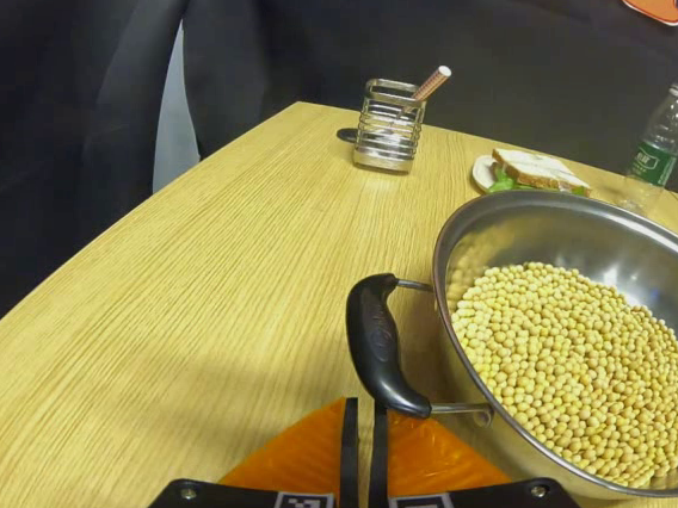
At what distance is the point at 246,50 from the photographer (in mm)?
673

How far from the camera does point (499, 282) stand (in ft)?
0.842

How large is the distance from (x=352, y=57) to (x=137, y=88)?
42.8 centimetres

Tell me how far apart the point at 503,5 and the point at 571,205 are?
0.507 meters

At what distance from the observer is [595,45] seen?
47.0 centimetres

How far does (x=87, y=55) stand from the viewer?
472 mm

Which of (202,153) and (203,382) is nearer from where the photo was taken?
(203,382)

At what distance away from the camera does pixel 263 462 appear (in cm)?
9.7

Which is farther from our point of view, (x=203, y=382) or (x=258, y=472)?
(x=203, y=382)

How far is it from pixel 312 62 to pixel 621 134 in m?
0.644

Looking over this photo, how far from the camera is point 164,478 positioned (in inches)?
4.95

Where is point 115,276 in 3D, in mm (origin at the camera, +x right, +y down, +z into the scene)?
(-148, 20, 221)

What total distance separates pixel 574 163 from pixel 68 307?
75.0 cm

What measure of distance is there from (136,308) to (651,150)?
60.8 cm

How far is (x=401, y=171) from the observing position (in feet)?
1.400

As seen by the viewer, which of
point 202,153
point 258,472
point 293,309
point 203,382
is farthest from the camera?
point 202,153

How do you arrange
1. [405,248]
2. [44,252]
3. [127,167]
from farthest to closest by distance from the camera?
[127,167]
[44,252]
[405,248]

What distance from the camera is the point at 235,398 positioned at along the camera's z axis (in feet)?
0.558

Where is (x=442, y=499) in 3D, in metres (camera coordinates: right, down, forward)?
(0.023, 0.067, 0.070)

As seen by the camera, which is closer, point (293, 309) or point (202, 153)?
point (293, 309)

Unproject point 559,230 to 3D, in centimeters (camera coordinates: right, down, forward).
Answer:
(17.8, -1.8, 27.1)

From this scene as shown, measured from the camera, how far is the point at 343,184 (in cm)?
37.9

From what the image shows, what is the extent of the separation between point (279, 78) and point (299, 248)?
23.70 inches
